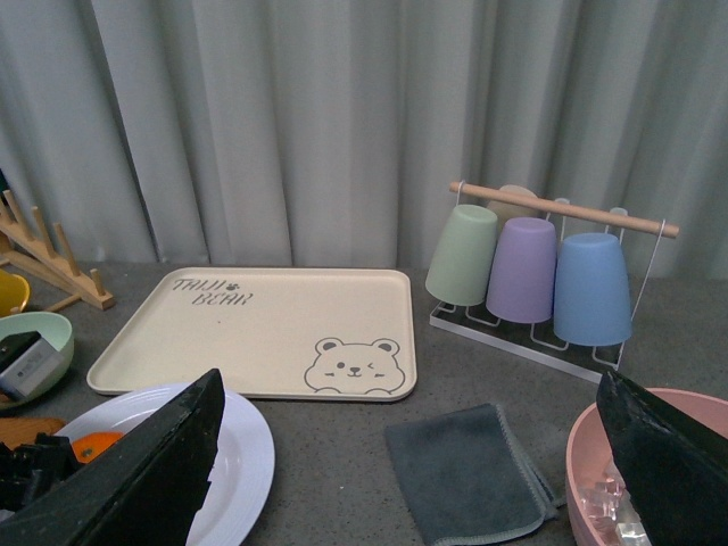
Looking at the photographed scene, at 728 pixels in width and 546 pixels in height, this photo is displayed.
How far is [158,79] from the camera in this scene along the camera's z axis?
2.007 feet

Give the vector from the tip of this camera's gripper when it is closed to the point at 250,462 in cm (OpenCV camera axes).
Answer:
(-10.8, 13.9, 29.5)

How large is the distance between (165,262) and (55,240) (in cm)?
18.8

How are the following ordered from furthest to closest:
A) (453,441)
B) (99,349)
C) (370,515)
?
(99,349) > (453,441) > (370,515)

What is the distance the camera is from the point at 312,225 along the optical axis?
723mm

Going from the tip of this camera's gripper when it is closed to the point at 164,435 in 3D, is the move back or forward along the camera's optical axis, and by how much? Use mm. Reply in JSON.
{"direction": "back", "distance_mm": 23}

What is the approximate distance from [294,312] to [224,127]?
0.906ft

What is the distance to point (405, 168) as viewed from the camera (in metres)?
0.691

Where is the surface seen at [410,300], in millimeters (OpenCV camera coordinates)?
(65, 32, 653)

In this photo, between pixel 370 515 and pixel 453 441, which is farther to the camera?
pixel 453 441

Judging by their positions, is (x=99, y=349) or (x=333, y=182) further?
(x=333, y=182)

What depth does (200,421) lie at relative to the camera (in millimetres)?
87

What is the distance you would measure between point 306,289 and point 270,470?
0.341 m

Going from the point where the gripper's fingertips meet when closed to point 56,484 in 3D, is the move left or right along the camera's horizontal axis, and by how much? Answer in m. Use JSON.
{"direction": "left", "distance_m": 0.216}

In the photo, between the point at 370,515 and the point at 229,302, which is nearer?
the point at 370,515

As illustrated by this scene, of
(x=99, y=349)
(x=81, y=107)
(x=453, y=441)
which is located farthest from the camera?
(x=81, y=107)

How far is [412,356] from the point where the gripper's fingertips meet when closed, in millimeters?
454

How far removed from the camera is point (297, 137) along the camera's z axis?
65.3 cm

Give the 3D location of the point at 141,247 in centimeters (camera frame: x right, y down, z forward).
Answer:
(-37.7, -5.3, 76.1)

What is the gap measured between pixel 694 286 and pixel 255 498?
2.295 ft

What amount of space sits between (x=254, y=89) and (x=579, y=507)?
1.933 ft

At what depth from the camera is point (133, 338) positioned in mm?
602

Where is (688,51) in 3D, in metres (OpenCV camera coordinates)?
(0.427, -0.300, 0.592)

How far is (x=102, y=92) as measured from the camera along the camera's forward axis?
2.093ft

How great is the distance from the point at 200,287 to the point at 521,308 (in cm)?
47.4

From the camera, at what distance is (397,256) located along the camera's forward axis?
2.528 ft

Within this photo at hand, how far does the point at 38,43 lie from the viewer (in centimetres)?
58.7
